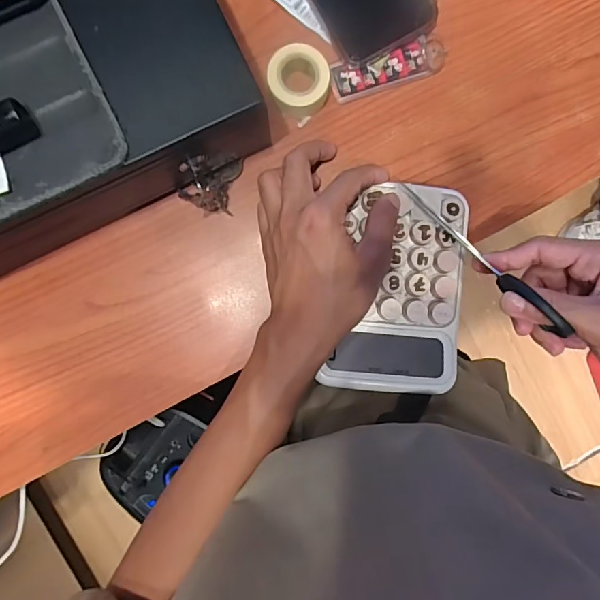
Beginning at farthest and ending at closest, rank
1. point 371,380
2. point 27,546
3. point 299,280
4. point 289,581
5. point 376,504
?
point 27,546 → point 371,380 → point 299,280 → point 376,504 → point 289,581

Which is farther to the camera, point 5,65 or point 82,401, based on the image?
point 82,401

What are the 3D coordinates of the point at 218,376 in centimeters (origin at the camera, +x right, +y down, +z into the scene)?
(-6.3, 5.9, 36.1)

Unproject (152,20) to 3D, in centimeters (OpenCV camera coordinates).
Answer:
(-8.3, -15.8, 26.3)

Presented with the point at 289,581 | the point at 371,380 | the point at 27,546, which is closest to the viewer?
the point at 289,581

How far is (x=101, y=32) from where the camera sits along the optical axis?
0.26 meters

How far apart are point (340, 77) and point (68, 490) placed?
1.29 m

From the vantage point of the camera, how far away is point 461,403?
38.9 centimetres

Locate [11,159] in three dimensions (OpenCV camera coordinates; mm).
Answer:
(-156, -77, 258)

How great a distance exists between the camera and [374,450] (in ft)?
0.91

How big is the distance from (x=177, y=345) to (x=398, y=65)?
27.6 cm

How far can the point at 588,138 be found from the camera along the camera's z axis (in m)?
0.36

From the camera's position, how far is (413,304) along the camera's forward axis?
33.7 cm

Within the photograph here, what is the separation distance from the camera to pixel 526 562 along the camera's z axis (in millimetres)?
194

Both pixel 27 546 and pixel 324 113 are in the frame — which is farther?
pixel 27 546

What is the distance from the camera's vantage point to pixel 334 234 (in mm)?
287

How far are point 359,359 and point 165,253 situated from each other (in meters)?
0.17

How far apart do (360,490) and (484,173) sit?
256 mm

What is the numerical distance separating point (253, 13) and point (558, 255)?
0.927ft

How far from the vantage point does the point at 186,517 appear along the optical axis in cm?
28.8

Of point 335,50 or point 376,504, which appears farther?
point 335,50

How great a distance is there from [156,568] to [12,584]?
3.878ft

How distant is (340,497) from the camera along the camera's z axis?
10.23 inches
